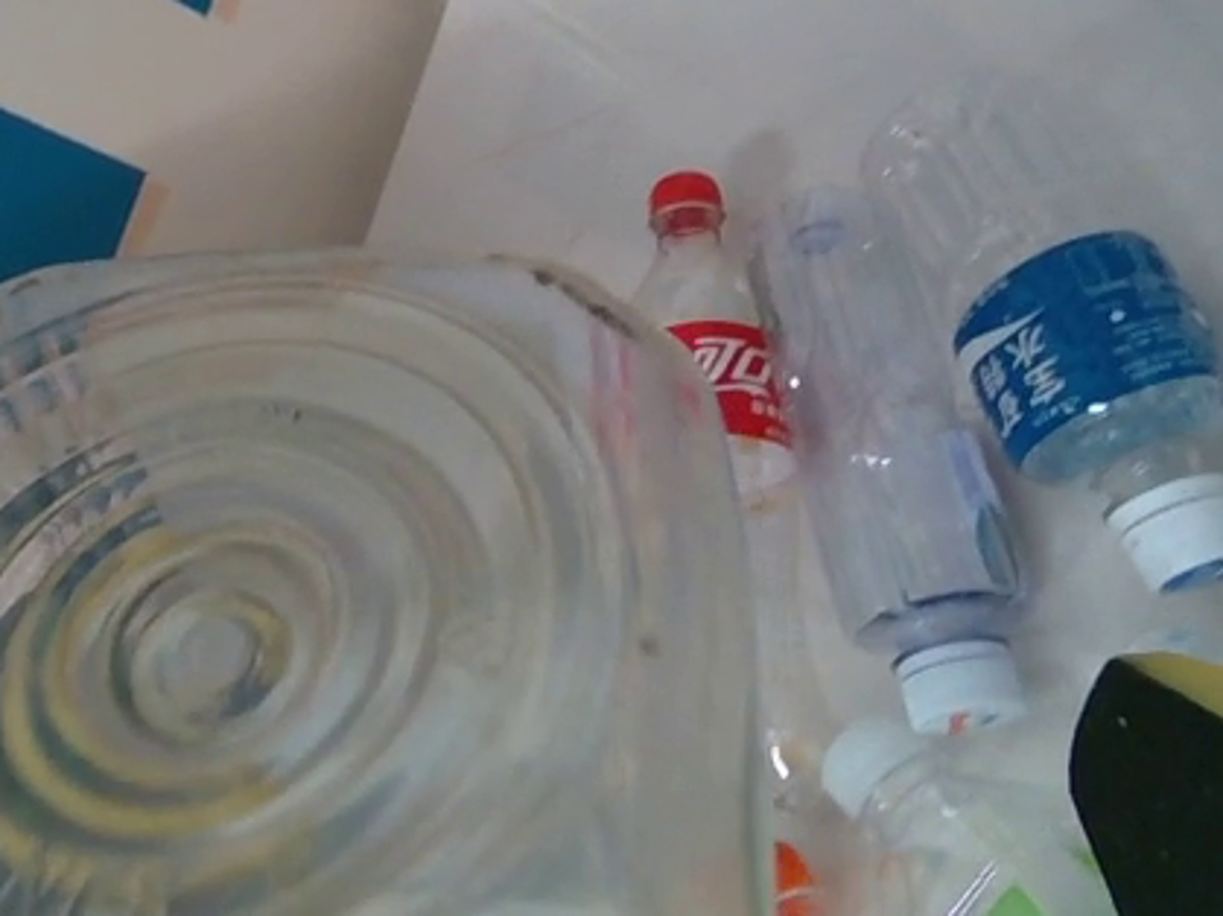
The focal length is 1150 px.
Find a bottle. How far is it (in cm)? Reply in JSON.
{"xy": [1084, 351], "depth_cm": 30.1}
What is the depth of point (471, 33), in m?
0.727
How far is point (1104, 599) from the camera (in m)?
0.329
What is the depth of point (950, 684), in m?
0.317
